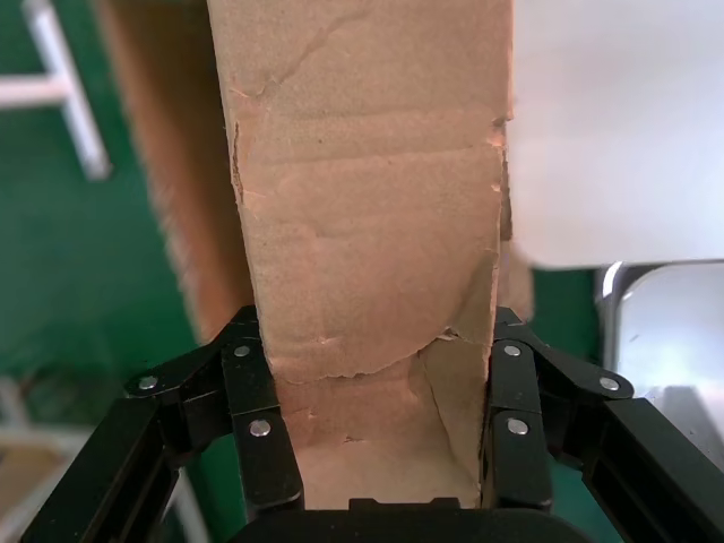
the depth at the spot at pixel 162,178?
46.0 centimeters, roughly.
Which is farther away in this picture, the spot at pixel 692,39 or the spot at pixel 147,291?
The spot at pixel 147,291 is the more distant one.
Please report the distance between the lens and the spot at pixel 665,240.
Depth: 51.7 centimeters.
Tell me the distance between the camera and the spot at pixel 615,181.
Close to 50.8 centimeters.
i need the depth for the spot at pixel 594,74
47.8 centimeters.
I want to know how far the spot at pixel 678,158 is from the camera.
Maybe 48.9 centimeters.
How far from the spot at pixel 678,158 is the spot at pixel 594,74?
11.6 centimeters or so.
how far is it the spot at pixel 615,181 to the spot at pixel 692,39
Somewhere around 13.5 centimeters.
